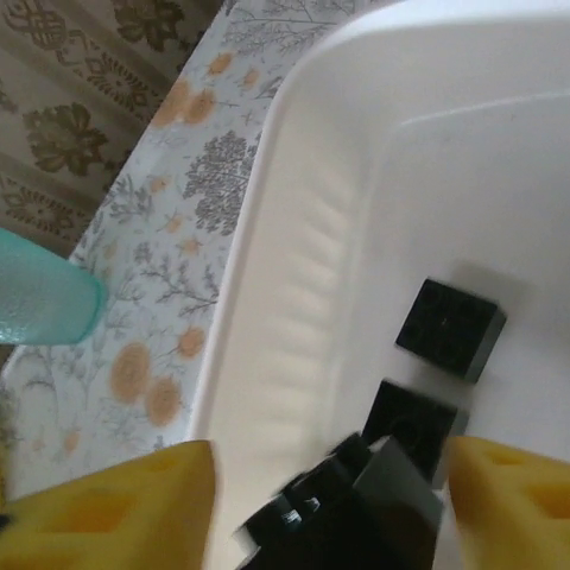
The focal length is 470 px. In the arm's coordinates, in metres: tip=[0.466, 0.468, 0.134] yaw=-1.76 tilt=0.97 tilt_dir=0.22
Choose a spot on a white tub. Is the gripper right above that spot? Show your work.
White tub: pixel (299, 273)
Where the gripper would land: (471, 473)
Gap right in the picture ≈ -0.059 m
Gap up in the picture ≈ 0.087 m
Picture right, in the arm's axes = (cos(yaw), sin(yaw)) = (cos(-1.76), sin(-1.76)) = (-0.188, -0.982)
Picture up, in the arm's axes = (-sin(yaw), cos(yaw)) = (0.982, -0.188)
Move = gap right * picture right + gap up * picture up = -0.059 * (-0.188, -0.982) + 0.087 * (0.982, -0.188) = (0.097, 0.042) m
Goal = tip + move = (0.466, 0.468) + (0.097, 0.042) = (0.563, 0.510) m
Length of the move = sqrt(0.097^2 + 0.042^2) = 0.106 m
Lined up (within 0.02 m)? 0.106 >= 0.02, so no
